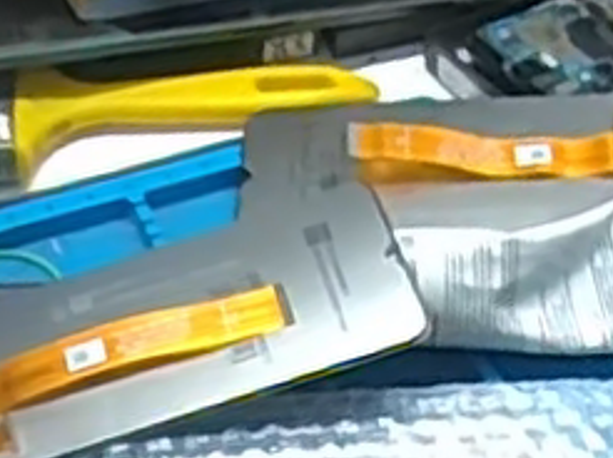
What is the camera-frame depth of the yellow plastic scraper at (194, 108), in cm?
55.3
